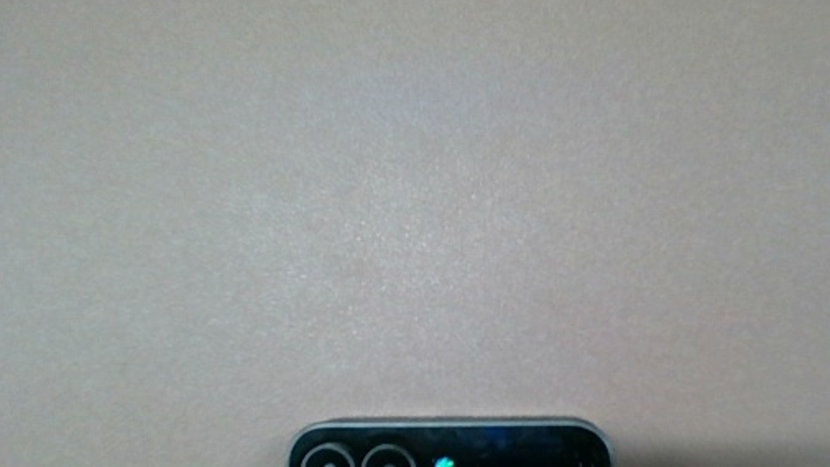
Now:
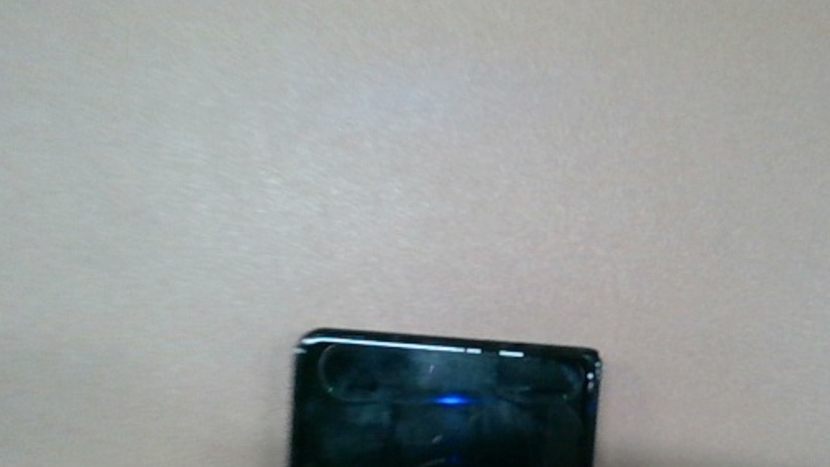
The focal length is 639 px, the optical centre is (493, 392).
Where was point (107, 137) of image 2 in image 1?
[317, 199]
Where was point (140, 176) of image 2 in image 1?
[355, 229]
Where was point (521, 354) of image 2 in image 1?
moved
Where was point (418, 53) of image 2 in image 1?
[602, 36]
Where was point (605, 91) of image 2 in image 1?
[804, 21]
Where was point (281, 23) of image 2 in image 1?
[460, 45]
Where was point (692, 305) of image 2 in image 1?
out of view
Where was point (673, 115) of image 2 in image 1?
out of view
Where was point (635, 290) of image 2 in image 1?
out of view
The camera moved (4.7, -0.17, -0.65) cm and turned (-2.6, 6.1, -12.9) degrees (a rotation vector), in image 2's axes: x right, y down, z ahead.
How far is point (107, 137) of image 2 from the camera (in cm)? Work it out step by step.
Same point in image 1: (317, 199)
Lens distortion: small
Without the rotation = (317, 199) rotated by (2.6, -6.1, 12.9) degrees = (292, 116)
Shift in x = 292 − 107 = 185 px
Pixels from centre = 292 − 493 = -201 px
Depth = (focal length × move right − pixels from centre × move ahead) / shift = (639 × 4.7 − (-201) × (-0.65)) / 185 = (3003.3 − 130.65) / 185 = 2872.65 / 185 = 15.5 cm
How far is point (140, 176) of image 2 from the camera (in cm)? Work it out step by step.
Same point in image 1: (355, 229)
Lens distortion: small
Without the rotation = (355, 229) rotated by (2.6, -6.1, 12.9) degrees = (325, 157)
Shift in x = 325 − 140 = 185 px
Pixels from centre = 325 − 493 = -168 px
Depth = (focal length × move right − pixels from centre × move ahead) / shift = (639 × 4.7 − (-168) × (-0.65)) / 185 = (3003.3 − 109.2) / 185 = 2894.1 / 185 = 15.6 cm
